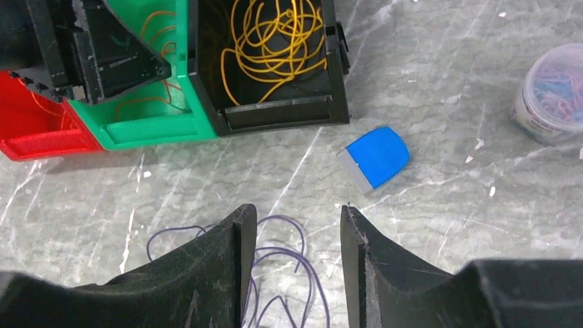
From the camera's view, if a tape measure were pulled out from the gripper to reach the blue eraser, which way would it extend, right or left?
Right
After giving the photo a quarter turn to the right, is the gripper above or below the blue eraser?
Above
